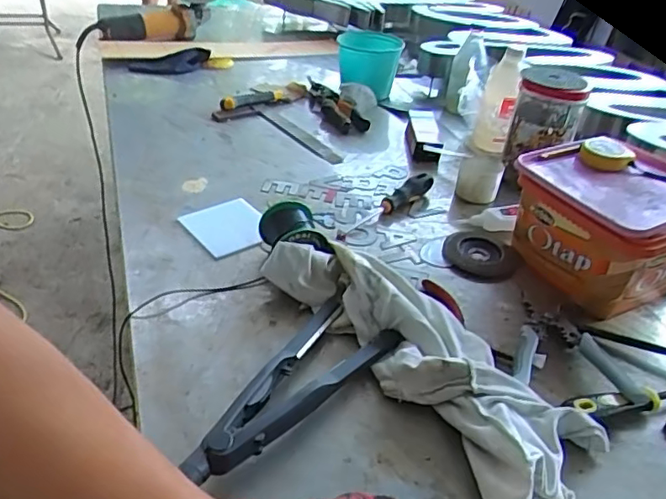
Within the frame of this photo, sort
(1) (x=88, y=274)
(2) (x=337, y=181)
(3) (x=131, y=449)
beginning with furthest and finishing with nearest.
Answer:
(1) (x=88, y=274), (2) (x=337, y=181), (3) (x=131, y=449)

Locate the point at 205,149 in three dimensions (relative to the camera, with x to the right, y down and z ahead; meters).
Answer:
(-0.209, -0.163, 0.952)

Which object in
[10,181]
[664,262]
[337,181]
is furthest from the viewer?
[10,181]

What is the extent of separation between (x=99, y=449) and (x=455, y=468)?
31.6cm

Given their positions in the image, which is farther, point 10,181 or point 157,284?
point 10,181

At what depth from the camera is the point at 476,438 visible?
50.7cm

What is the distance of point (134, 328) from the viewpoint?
62.6 cm

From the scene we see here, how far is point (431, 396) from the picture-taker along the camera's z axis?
0.552 m

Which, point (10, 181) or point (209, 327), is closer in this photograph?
point (209, 327)

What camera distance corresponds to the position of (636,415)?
58.3 cm

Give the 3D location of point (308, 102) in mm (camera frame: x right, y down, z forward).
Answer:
(-50, -294, 1164)

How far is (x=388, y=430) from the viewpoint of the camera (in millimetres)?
539

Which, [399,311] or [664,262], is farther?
[664,262]

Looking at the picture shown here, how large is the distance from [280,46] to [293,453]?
106.4 cm

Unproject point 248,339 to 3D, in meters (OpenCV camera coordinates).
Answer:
(-0.089, 0.096, 0.614)

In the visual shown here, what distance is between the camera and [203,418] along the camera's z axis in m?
0.525

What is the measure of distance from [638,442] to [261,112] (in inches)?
31.57

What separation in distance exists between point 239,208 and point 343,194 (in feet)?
0.555

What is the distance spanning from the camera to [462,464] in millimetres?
512

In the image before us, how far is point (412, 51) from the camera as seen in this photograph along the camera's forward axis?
1.560 m

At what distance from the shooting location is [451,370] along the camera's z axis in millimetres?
545

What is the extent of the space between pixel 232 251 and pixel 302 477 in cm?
32.8

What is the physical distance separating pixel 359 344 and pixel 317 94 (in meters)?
0.716
